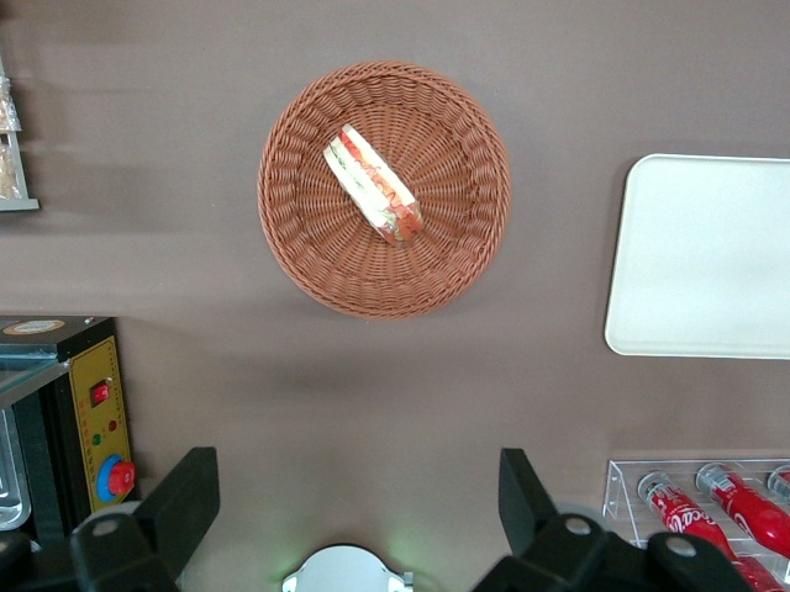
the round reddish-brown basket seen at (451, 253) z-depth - 60.5 cm
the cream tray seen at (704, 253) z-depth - 62.7 cm
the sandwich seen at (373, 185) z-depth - 50.9 cm
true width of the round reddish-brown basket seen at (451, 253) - 29.2 cm
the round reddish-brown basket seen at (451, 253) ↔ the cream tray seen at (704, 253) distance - 33.8 cm
